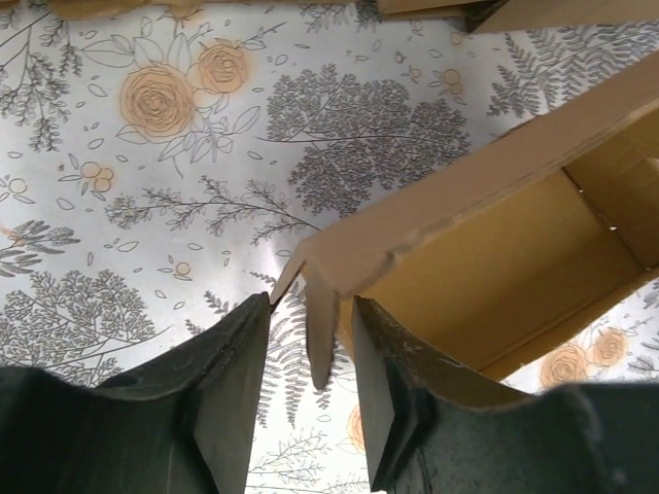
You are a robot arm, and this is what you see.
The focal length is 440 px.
Compared with the jaws, is the box at pixel x=497, y=254 on the left or the right?
=> Right.
Compute the lateral displacement of the floral cloth at pixel x=118, y=154 from the center of the fingertips. Answer in centimeters. No need to be exact.
=> Left: 10cm.
